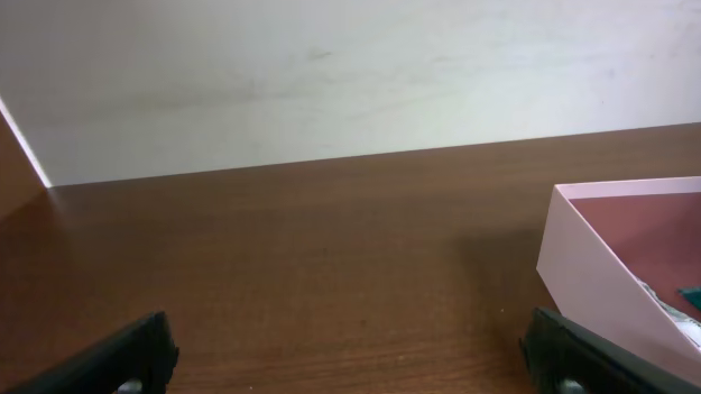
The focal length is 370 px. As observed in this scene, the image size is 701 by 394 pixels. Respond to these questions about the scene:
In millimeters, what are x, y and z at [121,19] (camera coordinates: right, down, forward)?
(-330, -256, 523)

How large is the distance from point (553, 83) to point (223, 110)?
0.527 m

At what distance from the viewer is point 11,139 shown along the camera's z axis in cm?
59.8

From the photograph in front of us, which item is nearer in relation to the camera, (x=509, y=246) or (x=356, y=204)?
(x=509, y=246)

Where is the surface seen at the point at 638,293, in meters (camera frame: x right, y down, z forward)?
(0.161, 0.054, 0.200)

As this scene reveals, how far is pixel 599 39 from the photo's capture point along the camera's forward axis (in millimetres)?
533

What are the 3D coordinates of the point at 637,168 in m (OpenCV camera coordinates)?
(0.392, -0.038, 0.491)

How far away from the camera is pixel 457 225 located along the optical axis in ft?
1.390

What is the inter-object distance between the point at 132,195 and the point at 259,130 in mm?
227

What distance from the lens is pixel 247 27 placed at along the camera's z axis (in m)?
0.529

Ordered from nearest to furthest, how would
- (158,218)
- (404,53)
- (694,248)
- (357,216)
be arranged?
1. (694,248)
2. (357,216)
3. (158,218)
4. (404,53)

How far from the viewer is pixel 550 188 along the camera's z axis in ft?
1.549

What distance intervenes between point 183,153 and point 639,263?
0.647 m

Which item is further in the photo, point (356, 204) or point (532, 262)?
point (356, 204)

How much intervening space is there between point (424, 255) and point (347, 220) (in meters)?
0.114

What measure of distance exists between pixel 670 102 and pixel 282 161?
25.42 inches

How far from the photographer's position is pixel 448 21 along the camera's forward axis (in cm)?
52.3

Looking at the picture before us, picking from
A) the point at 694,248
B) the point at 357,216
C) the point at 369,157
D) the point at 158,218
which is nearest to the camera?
the point at 694,248

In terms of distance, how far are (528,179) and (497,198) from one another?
0.238ft

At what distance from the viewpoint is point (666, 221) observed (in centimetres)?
30.9

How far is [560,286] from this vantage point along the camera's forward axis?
0.298 meters

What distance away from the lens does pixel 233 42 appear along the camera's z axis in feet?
1.768

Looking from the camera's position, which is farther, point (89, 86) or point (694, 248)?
point (89, 86)
